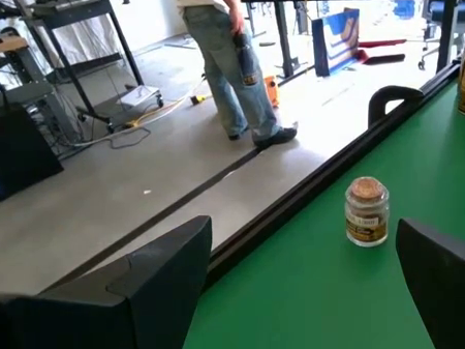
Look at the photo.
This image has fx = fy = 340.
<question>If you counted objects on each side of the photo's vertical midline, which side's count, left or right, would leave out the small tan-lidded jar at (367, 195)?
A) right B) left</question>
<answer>B</answer>
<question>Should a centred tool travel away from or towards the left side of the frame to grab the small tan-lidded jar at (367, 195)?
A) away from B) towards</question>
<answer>A</answer>
